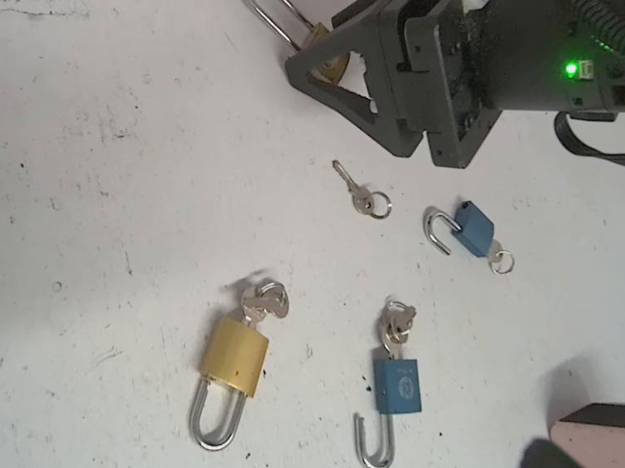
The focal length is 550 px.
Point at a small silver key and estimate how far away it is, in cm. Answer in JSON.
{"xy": [364, 198], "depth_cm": 30.8}
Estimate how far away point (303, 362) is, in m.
0.260
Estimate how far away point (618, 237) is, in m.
0.455
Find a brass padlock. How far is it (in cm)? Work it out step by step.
Position in the image: (237, 348)
Opposite edges: (205, 351), (261, 373)
Apparent size = sqrt((261 - 205)^2 + (373 - 351)^2) = 60 px
True size ≈ 2.5 cm
Depth = focal length * true size / apparent size = 550 * 2.5 / 60 = 22.9 cm
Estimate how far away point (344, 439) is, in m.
0.261
